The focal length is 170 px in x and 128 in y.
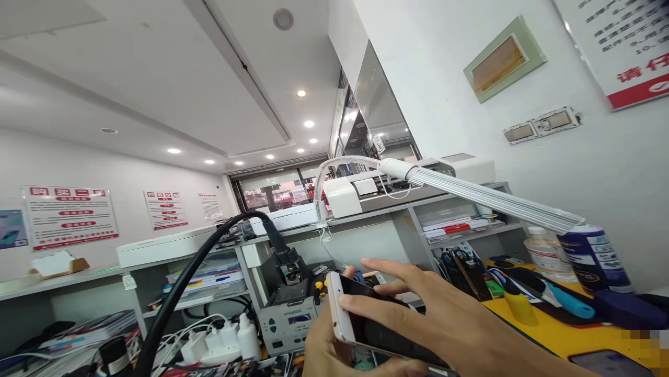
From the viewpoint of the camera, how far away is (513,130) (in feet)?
1.930

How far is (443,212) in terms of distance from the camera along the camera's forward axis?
526 millimetres

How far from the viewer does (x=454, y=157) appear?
55.9 cm

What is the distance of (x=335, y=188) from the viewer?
499mm

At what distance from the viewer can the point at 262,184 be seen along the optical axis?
6.213 meters

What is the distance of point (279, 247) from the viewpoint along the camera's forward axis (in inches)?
18.38

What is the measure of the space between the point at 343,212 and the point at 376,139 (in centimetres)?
87.7

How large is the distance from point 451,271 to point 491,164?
1.412ft

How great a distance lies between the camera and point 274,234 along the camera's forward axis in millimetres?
461

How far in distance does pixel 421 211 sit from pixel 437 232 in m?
0.090

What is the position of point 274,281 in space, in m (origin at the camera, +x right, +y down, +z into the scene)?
(-0.194, 0.418, 0.566)

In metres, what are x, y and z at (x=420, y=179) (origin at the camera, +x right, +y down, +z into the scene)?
(0.130, -0.017, 0.245)

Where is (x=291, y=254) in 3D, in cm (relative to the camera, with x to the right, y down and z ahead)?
(-11.5, 24.6, 47.5)

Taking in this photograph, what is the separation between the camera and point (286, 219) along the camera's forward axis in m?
0.490

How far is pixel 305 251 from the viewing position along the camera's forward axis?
655 mm
